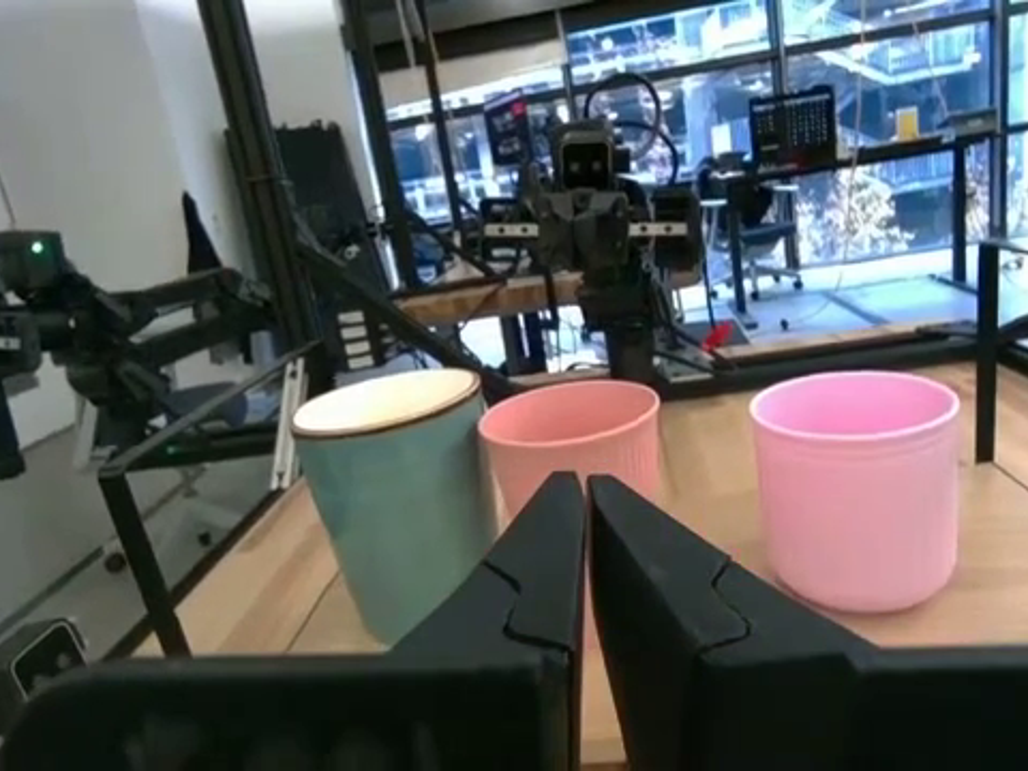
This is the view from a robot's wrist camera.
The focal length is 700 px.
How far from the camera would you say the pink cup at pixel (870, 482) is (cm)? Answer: 27.6
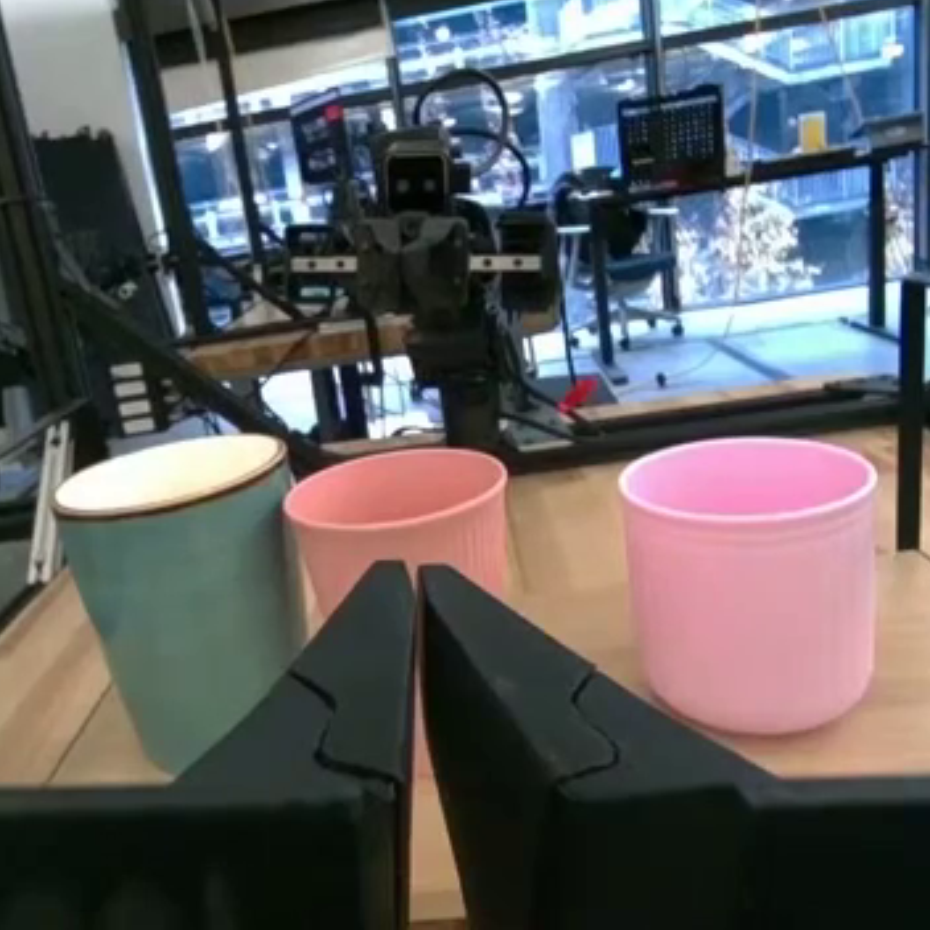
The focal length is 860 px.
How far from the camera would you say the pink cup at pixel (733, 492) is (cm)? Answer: 34.6
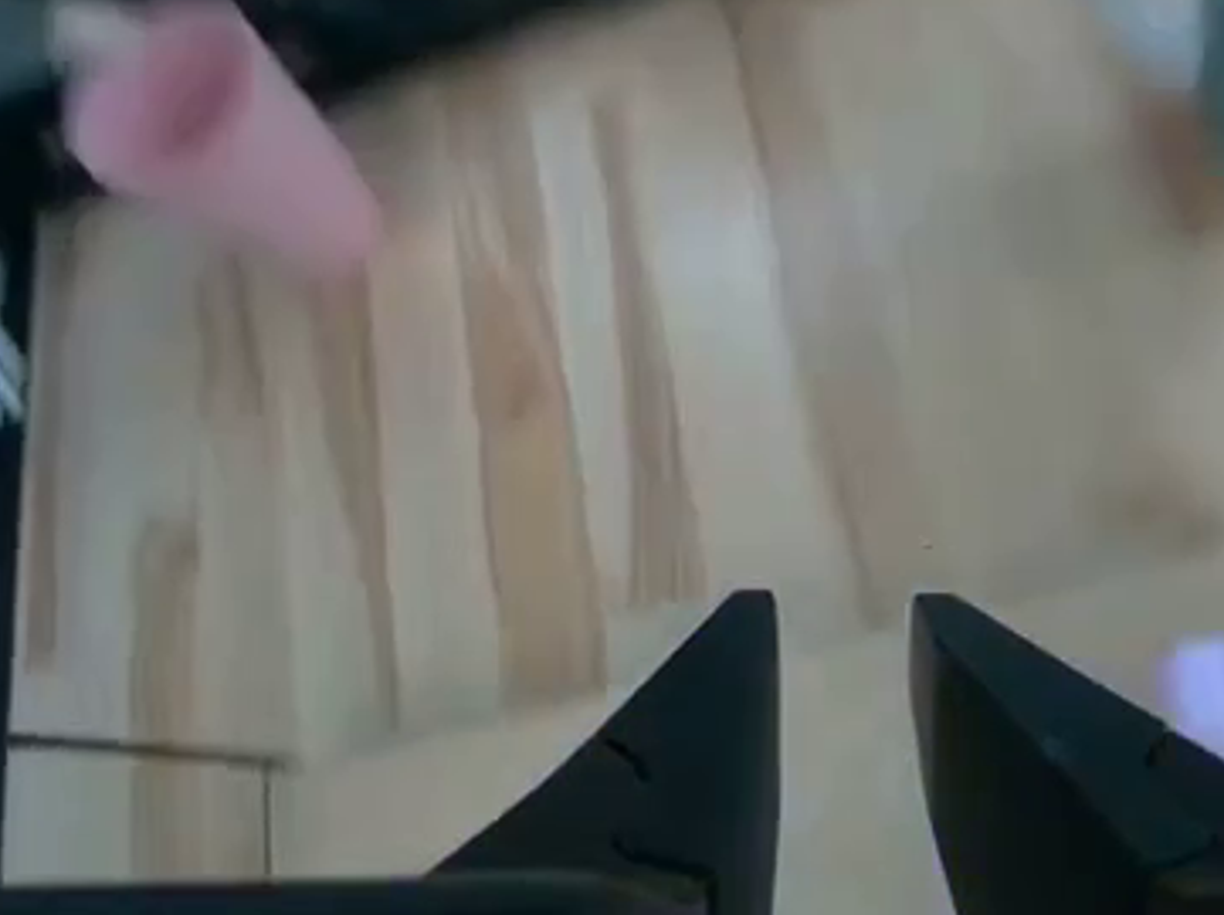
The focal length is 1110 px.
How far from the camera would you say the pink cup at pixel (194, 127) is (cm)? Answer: 44.1
